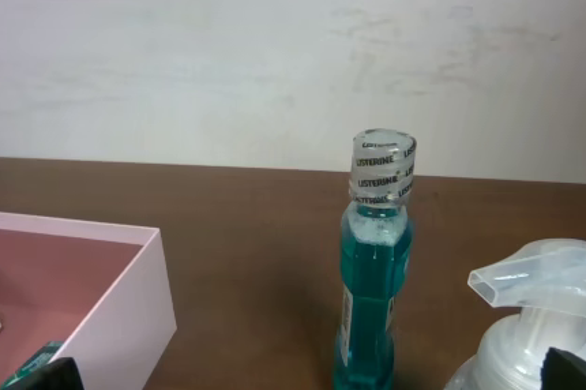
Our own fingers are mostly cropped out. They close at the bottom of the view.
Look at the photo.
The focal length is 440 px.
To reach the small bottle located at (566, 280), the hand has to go right.
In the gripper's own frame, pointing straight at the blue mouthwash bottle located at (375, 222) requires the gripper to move down.
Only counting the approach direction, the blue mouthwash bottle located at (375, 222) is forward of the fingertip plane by 12.5 centimetres.
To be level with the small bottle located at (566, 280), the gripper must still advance 4.6 centimetres.
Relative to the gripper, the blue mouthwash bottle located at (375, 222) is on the right.
